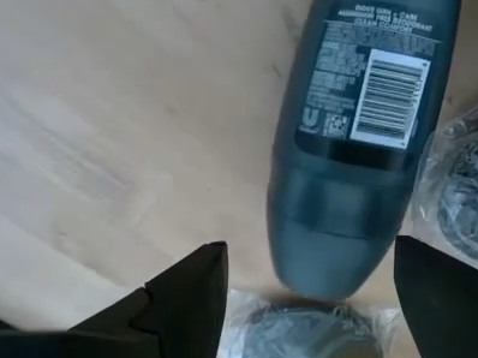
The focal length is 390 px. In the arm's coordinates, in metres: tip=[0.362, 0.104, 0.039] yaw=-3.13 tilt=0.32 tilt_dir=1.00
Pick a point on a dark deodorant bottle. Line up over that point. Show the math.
Dark deodorant bottle: at (369, 76)
Spot straight below the gripper: (311, 225)
Error right in the picture ≈ 0.011 m
Error up in the picture ≈ 0.043 m
Picture right, in the arm's axes = (cos(yaw), sin(yaw)) = (cos(-3.13), sin(-3.13)) = (-1.000, -0.012)
Picture up, in the arm's axes = (-sin(yaw), cos(yaw)) = (0.012, -1.000)
Move = error right × picture right + error up × picture up = 0.011 × (-1.000, -0.012) + 0.043 × (0.012, -1.000) = (-0.010, -0.043) m
Goal = tip + move = (0.362, 0.104) + (-0.010, -0.043) = (0.352, 0.061) m
Length of the move = √((-0.010)² + (-0.043)²) = 0.044 m
Lined up before moving (within 0.02 m)? 0.044 ≥ 0.02, so no
